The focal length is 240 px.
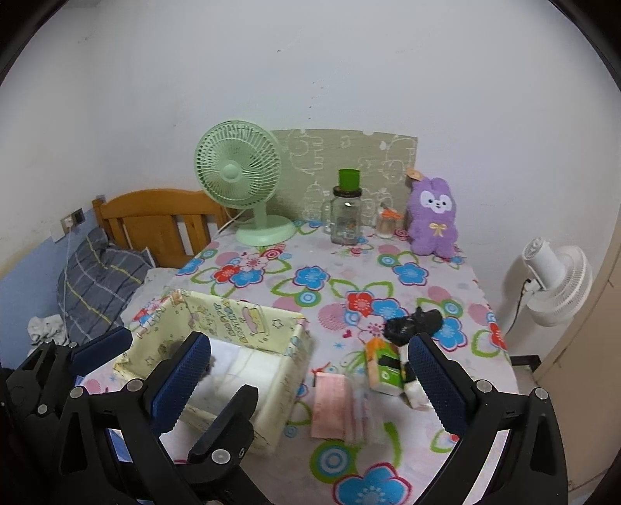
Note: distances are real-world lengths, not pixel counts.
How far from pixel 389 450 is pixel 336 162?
668mm

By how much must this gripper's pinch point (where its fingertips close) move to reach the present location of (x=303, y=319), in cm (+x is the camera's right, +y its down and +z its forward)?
(-0.7, 2.4, 14.1)

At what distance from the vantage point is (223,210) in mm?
758

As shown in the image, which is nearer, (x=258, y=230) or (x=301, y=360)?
(x=301, y=360)

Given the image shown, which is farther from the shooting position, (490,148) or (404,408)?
(490,148)

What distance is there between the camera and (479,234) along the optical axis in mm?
628

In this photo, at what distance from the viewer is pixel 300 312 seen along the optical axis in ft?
1.362

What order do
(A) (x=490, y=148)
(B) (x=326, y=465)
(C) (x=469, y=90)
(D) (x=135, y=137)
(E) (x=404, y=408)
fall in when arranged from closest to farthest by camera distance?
(B) (x=326, y=465)
(E) (x=404, y=408)
(C) (x=469, y=90)
(A) (x=490, y=148)
(D) (x=135, y=137)

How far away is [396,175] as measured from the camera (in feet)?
2.016

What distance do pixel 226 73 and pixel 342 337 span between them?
786 mm

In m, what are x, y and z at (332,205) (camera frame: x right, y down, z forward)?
(0.058, -0.150, 0.577)

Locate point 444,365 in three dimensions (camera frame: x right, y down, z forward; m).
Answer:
(0.054, 0.039, 0.078)

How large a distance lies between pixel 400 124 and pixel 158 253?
1092 millimetres

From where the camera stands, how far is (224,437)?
74mm

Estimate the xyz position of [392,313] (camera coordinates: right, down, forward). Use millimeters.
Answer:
(148, 84, 401)

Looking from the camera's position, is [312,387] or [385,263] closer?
[312,387]

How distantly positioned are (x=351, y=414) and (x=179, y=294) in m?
0.286

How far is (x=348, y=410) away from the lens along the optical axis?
256 mm

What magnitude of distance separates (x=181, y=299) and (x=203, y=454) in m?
0.292

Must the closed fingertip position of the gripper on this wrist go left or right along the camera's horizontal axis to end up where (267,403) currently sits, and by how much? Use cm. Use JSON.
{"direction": "left", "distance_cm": 3.7}

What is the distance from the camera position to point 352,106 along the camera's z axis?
21.07 inches

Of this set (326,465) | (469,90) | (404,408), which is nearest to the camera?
(326,465)

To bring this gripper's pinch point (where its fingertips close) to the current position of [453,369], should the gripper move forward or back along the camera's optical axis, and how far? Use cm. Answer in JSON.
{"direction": "back", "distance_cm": 5.5}

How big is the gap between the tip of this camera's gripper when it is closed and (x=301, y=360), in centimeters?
15.9

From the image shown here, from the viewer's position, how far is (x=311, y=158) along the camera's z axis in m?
0.647

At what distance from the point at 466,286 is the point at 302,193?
0.527 m

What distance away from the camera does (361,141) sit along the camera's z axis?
58.7 cm
